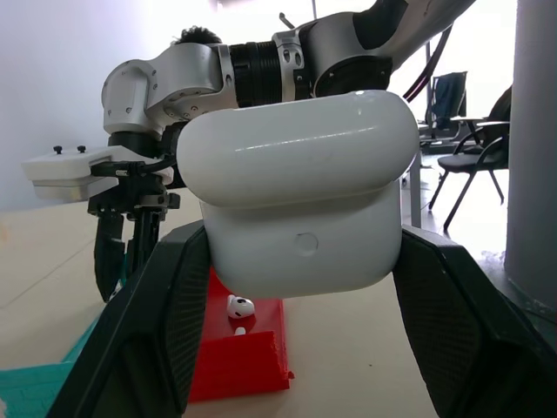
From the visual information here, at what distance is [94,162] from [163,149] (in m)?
0.071

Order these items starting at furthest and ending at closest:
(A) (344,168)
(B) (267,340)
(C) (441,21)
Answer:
1. (C) (441,21)
2. (B) (267,340)
3. (A) (344,168)

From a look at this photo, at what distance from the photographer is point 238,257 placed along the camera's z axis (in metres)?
0.085

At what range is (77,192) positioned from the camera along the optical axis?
21.7cm

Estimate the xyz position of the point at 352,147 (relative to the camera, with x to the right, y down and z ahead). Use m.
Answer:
(0.016, -0.013, 0.071)

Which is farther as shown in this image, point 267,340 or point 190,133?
point 267,340

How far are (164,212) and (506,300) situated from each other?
0.274m

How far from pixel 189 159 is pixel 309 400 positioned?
18.5cm

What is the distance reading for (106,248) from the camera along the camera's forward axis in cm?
27.3

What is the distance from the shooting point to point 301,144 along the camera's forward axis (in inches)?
2.82

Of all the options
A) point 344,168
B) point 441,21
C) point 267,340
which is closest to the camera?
point 344,168

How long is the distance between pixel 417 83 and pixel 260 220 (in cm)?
29.3

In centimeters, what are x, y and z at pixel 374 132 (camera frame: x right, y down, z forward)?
(2.0, -1.6, 7.1)

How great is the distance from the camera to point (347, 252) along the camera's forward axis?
8.3cm

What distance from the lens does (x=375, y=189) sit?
0.255 ft

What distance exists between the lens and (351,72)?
0.284m

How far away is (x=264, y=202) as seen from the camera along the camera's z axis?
0.078 meters

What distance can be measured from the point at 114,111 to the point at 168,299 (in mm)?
249

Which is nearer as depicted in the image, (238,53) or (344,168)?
(344,168)

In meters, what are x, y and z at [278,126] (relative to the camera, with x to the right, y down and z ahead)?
(0.000, -0.018, 0.074)

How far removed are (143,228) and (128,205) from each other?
23mm

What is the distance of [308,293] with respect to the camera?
8.9 centimetres

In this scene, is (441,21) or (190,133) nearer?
(190,133)
